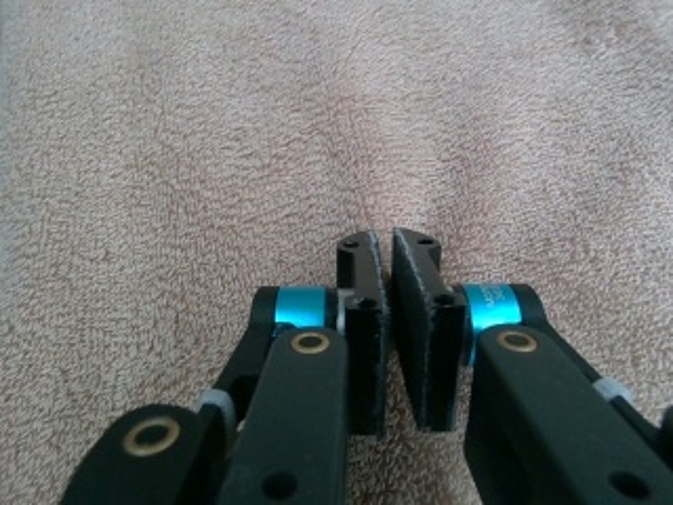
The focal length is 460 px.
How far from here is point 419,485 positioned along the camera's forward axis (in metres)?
0.098

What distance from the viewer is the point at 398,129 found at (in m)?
0.162

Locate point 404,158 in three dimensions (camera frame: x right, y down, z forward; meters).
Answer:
(0.024, -0.032, 0.158)

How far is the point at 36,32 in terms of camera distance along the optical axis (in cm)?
18.9

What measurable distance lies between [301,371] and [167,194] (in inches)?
4.19

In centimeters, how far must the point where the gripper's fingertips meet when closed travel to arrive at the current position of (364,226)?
3.6

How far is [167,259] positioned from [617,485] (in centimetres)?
12.7

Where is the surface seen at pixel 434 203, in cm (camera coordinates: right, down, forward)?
(3.2, -1.6, 15.2)

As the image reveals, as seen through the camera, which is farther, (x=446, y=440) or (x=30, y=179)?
(x=30, y=179)

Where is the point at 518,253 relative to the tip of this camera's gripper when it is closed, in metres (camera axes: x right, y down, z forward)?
(0.049, -0.006, 0.033)

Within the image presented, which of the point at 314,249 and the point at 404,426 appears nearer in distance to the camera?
the point at 404,426

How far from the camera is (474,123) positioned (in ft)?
0.534

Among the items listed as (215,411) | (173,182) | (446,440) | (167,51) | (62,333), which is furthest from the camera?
(167,51)

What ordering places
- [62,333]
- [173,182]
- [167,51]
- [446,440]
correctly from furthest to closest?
[167,51] → [173,182] → [62,333] → [446,440]

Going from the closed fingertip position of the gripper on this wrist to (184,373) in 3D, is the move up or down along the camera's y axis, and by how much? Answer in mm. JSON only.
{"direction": "down", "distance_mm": 23}

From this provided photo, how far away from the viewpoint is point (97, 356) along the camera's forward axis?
129mm

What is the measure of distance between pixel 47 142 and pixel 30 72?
4.0 centimetres

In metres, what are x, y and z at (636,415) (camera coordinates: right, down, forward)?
(0.040, 0.022, 0.061)

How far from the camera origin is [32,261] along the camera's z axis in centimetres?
14.1

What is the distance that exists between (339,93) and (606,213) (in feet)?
0.331

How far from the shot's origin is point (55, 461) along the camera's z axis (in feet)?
0.386

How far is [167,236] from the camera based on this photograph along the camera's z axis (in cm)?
14.5

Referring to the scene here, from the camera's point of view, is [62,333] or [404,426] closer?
[404,426]

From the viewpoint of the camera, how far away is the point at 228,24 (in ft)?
0.596

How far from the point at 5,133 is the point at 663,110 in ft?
0.783

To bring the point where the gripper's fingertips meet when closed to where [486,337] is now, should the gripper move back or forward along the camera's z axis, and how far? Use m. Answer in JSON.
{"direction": "back", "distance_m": 0.041}
